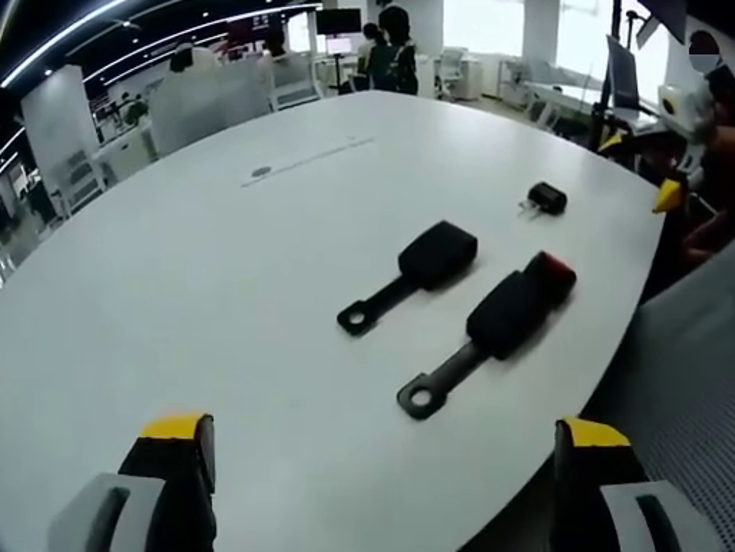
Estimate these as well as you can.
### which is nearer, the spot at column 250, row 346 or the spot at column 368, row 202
The spot at column 250, row 346.

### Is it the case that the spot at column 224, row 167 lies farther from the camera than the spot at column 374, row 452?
Yes.

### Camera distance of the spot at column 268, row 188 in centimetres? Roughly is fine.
49cm.

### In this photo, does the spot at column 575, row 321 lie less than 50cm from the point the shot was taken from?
Yes.

